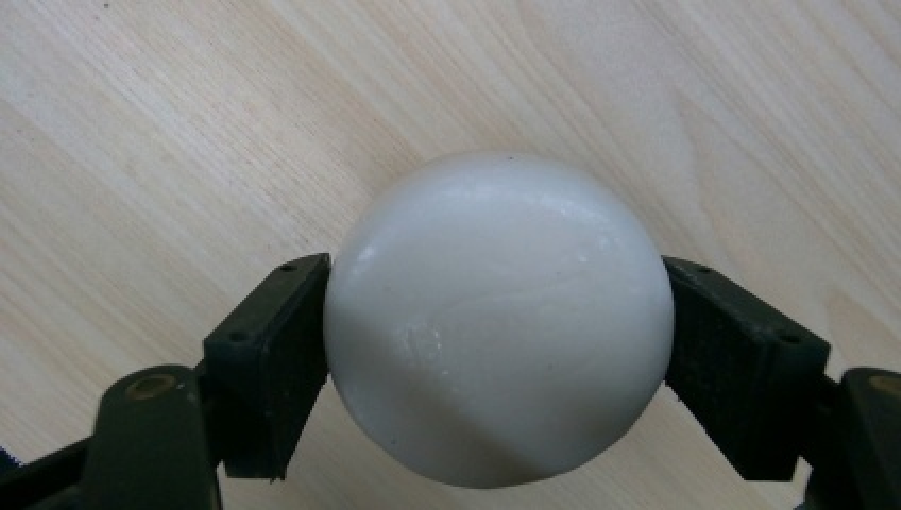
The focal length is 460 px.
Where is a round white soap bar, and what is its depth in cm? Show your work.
Location: (498, 302)
Edge pixels: (376, 442), (618, 200)
Apparent size = sqrt((618 - 376)**2 + (442 - 200)**2) = 342 px
Real size ~ 5.7 cm
Distance from the camera = focal length * real size / apparent size = 460 * 5.7 / 342 = 7.7 cm
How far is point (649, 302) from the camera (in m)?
0.074
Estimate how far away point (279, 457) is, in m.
0.069
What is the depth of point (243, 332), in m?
0.066
